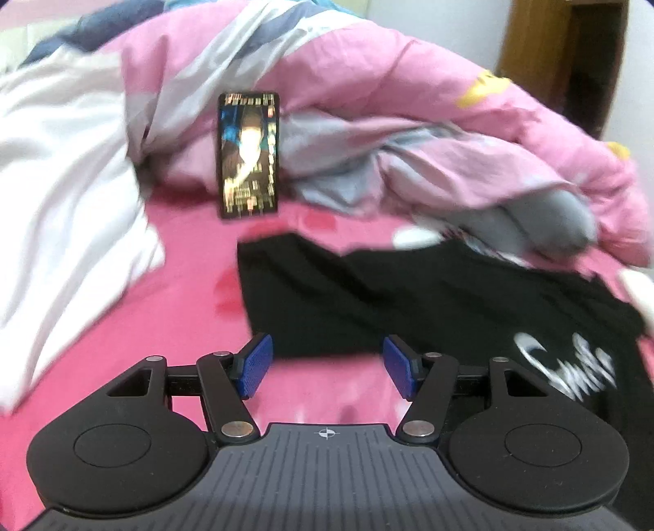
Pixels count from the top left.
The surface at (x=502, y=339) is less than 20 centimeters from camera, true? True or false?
false
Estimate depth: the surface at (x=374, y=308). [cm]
That's 26.2 centimeters.
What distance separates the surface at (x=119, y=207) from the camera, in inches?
About 9.7 inches.
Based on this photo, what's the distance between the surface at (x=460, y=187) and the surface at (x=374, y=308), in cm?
That's roughly 21.9 centimeters.
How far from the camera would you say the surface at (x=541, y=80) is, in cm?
It's 154.9 centimeters away.
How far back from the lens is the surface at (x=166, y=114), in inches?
That's 11.0 inches.
